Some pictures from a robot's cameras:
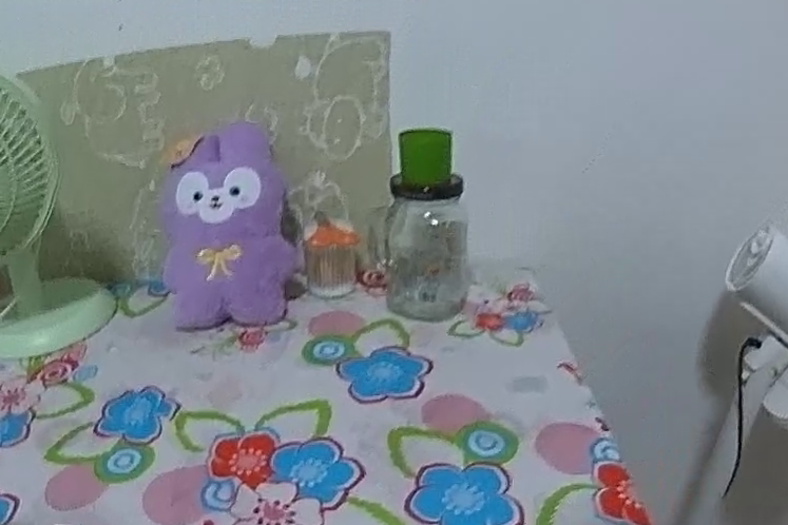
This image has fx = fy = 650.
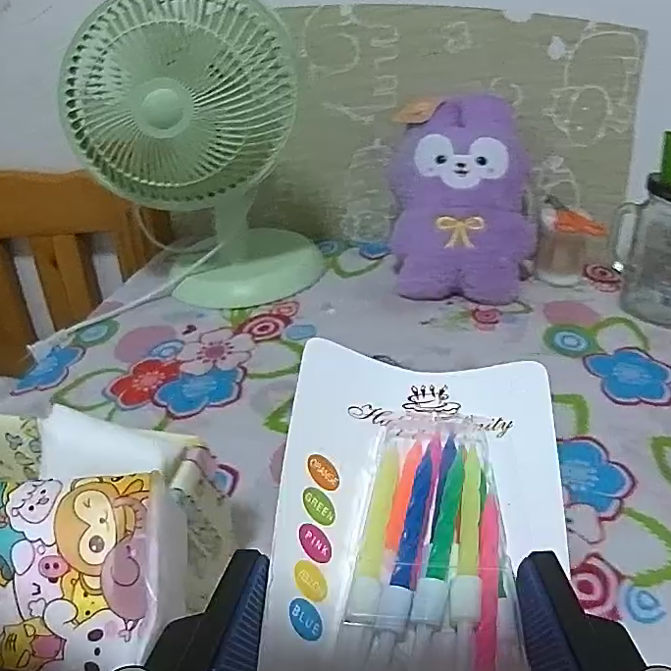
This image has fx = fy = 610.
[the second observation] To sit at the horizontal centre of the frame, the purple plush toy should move left.
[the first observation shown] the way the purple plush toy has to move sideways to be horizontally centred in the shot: right.
